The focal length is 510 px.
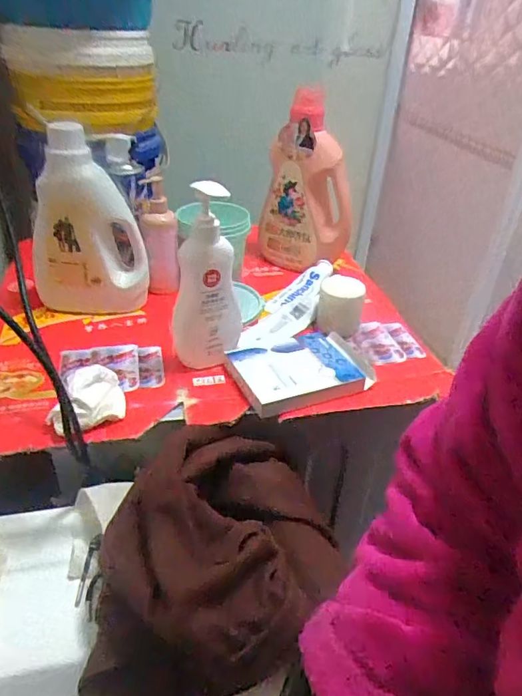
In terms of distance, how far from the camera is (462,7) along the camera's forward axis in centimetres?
214.4

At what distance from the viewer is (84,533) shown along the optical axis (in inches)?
22.30

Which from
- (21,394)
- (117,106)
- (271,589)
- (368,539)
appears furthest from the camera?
(117,106)

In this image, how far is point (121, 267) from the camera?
31.98 inches

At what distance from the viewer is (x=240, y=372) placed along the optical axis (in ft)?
2.161

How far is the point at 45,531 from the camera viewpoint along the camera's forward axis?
1.848 feet

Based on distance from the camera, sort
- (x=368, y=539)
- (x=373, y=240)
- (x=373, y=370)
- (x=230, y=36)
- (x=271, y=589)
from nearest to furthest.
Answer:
(x=368, y=539), (x=271, y=589), (x=373, y=370), (x=230, y=36), (x=373, y=240)

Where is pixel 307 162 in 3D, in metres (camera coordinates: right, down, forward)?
(0.079, -0.318, 0.869)

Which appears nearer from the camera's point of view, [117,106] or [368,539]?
[368,539]

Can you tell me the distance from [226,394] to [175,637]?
31.1 centimetres

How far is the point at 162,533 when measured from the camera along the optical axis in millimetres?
464

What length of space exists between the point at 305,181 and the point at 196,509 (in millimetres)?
604

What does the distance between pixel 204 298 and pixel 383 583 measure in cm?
43.3

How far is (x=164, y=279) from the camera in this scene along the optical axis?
85.3cm

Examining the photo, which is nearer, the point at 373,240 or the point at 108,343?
the point at 108,343

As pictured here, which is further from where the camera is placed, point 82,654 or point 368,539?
point 82,654

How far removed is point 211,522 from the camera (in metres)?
0.508

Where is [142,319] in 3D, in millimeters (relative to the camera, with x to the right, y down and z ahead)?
(-190, -46, 813)

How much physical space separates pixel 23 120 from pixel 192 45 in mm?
513

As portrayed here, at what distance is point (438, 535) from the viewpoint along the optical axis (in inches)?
11.06

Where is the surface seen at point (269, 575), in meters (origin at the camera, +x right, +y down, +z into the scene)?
(0.007, 0.205, 0.457)

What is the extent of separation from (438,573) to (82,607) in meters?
0.405

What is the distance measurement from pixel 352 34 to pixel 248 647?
52.55 inches
